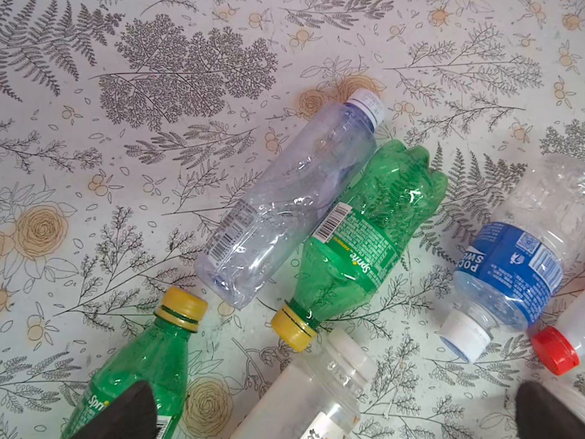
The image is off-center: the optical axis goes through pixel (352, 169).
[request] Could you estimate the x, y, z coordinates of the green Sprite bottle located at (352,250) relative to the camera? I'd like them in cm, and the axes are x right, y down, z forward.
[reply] 0.9, 3.8, 24.9
